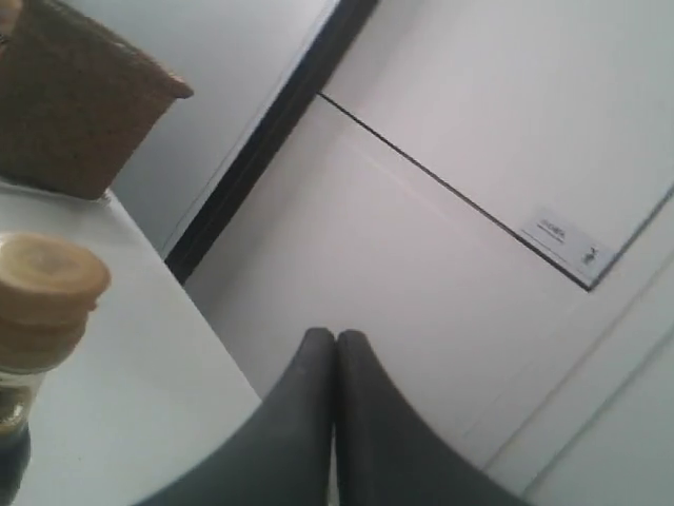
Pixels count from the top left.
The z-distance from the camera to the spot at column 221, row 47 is 1323 mm.
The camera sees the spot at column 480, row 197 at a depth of 1059 mm.
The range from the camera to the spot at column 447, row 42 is 1157 mm.
